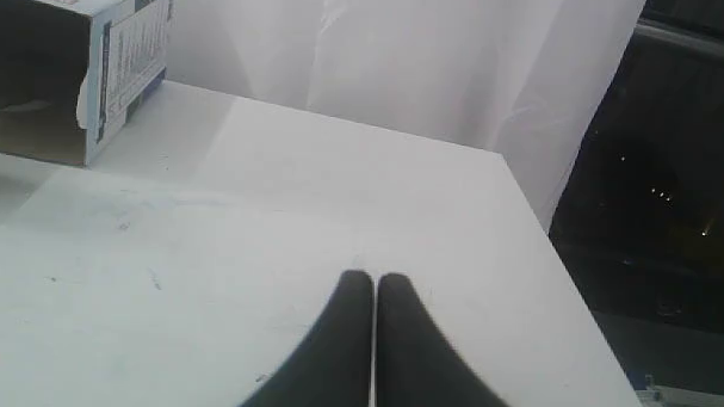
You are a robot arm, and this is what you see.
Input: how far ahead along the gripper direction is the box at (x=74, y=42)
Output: 367 millimeters
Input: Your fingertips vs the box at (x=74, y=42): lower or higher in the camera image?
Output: lower
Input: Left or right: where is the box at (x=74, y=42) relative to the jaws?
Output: left
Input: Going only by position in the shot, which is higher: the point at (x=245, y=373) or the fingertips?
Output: the fingertips
